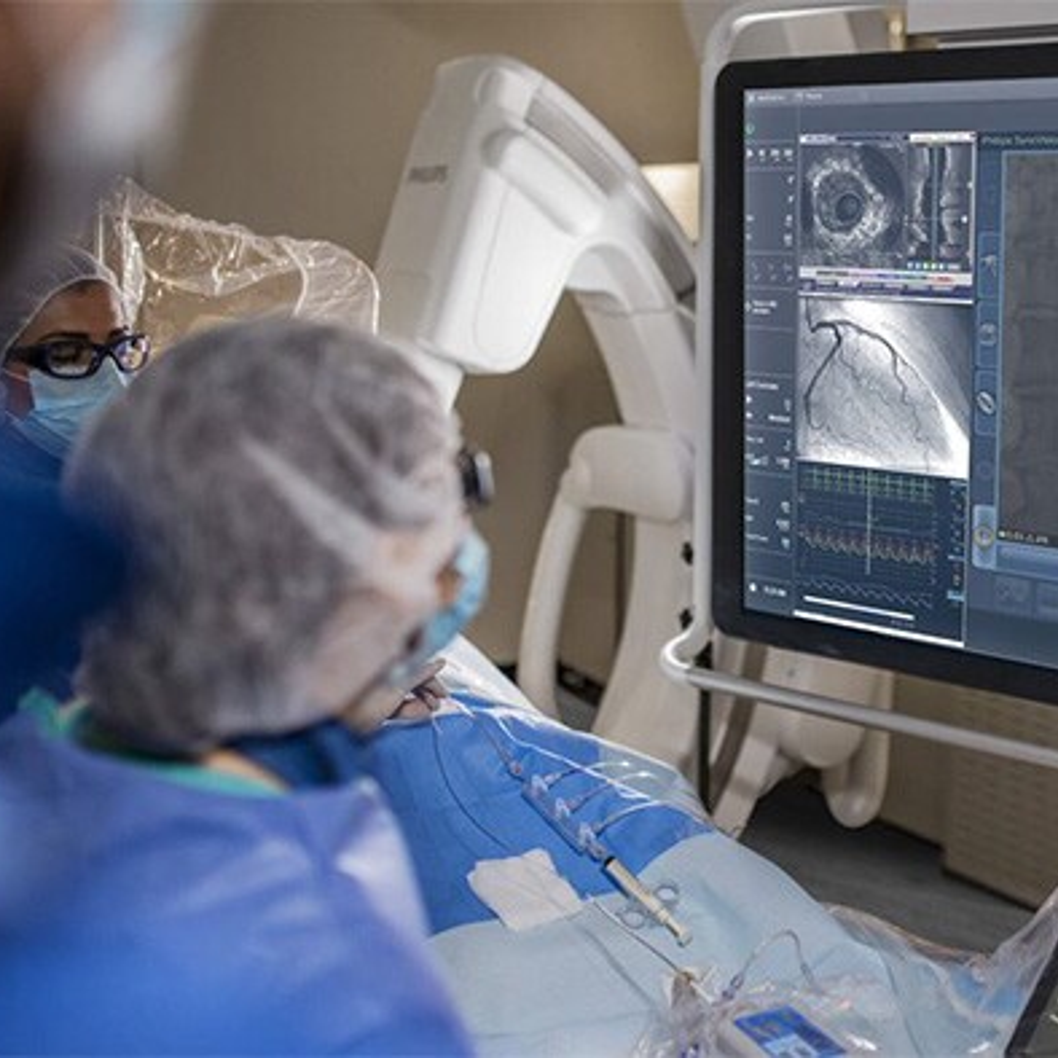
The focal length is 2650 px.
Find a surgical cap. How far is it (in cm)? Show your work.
Pixel: (264, 530)
Edges: (157, 750), (361, 337)
Apparent size = √((361 - 157)² + (750 - 337)²) = 461 px
Real size ≈ 28.6 cm
Depth = focal length × real size / apparent size = 2650 × 28.6 / 461 = 164.4 cm
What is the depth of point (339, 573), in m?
1.640
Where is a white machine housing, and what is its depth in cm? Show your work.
Pixel: (629, 283)
Edges: (452, 63), (753, 804)
Apparent size = √((753 - 452)² + (804 - 63)²) = 800 px
Real size ≈ 146.5 cm
Depth = focal length × real size / apparent size = 2650 × 146.5 / 800 = 485.3 cm
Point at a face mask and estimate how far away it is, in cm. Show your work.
Pixel: (455, 610)
Edges: (401, 686), (484, 541)
Apparent size = √((484 - 401)² + (686 - 541)²) = 167 px
Real size ≈ 10.8 cm
Depth = focal length × real size / apparent size = 2650 × 10.8 / 167 = 171.4 cm
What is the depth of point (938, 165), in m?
3.572
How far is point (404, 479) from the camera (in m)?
1.665
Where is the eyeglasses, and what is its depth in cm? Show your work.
Pixel: (84, 355)
Edges: (6, 358), (149, 350)
Apparent size = √((149 - 6)² + (358 - 350)²) = 143 px
Real size ≈ 13.2 cm
Depth = focal length × real size / apparent size = 2650 × 13.2 / 143 = 244.6 cm
